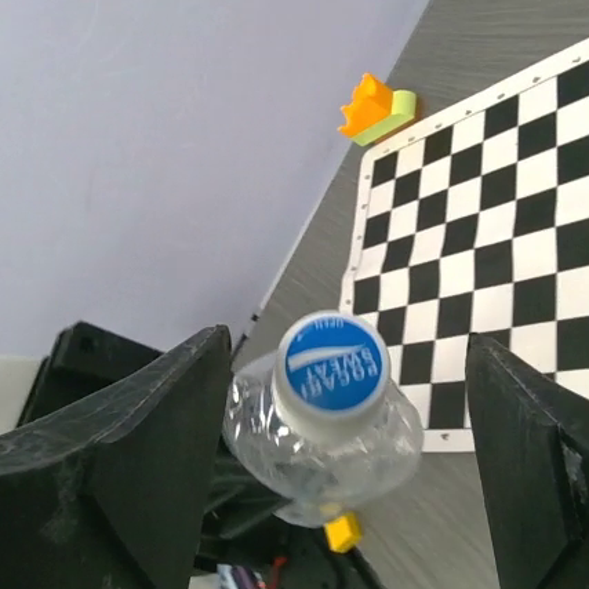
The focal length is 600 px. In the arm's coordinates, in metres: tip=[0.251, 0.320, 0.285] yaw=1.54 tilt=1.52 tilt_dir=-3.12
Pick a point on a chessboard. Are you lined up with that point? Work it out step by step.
Chessboard: pixel (526, 226)
Spot straight below the gripper: (355, 352)
Offset right in the image ≈ -0.074 m (measured in the arm's xy plane; from this camera angle, the point appears right of the landing spot)
Offset up in the image ≈ 0.232 m
Image right, in the arm's axes = (cos(yaw), sin(yaw)) = (cos(1.54), sin(1.54)) = (0.031, 1.000)
Image up, in the arm's axes = (-sin(yaw), cos(yaw)) = (-1.000, 0.031)
Move = offset right · image right + offset up · image up = -0.074 · (0.031, 1.000) + 0.232 · (-1.000, 0.031) = (-0.234, -0.067) m
New position = tip + move = (0.251, 0.320) + (-0.234, -0.067) = (0.017, 0.253) m
Distance to move = √((-0.234)² + (-0.067)²) = 0.243 m
Lined up (within 0.02 m)? 0.243 ≥ 0.02, so no
